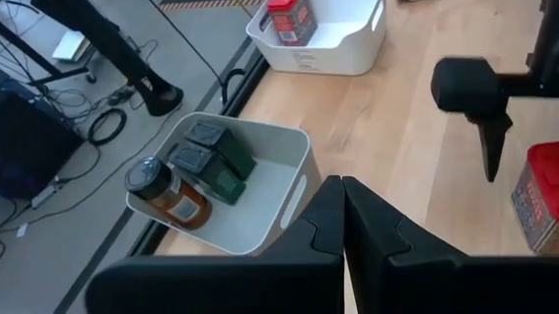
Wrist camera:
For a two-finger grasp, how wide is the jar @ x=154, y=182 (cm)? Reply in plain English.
I'd put it at 4.2 cm.
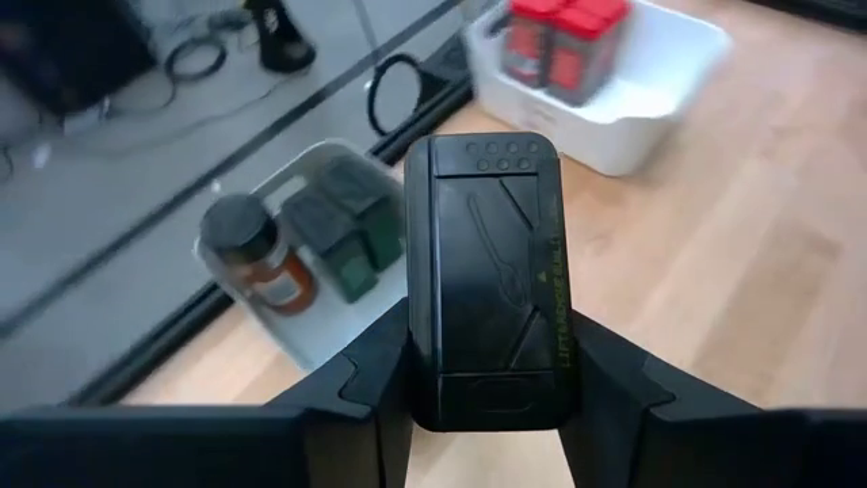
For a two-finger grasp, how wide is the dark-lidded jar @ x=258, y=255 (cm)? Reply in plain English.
I'd put it at 4.4 cm.
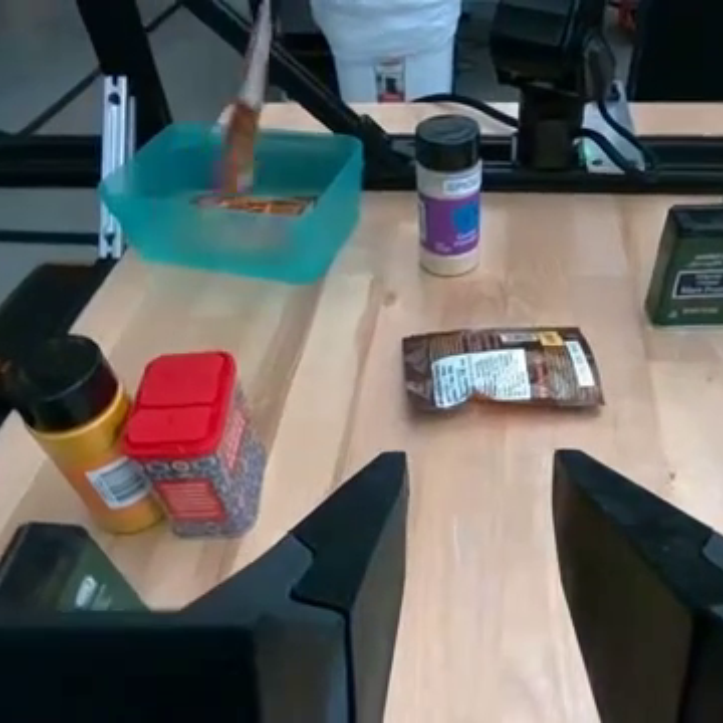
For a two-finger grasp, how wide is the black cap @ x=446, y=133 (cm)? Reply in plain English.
I'd put it at 4.2 cm.
